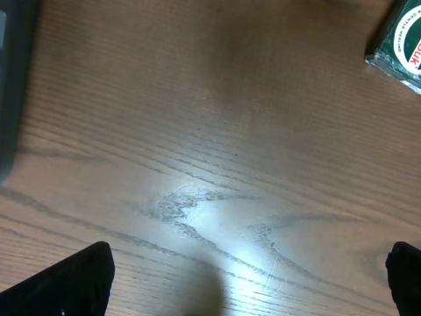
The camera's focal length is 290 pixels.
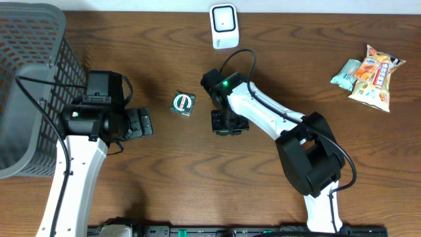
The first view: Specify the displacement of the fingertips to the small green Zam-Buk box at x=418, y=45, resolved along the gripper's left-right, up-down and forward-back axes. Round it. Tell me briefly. Head 14 centimetres right, 5 centimetres up and 17 centimetres forward.
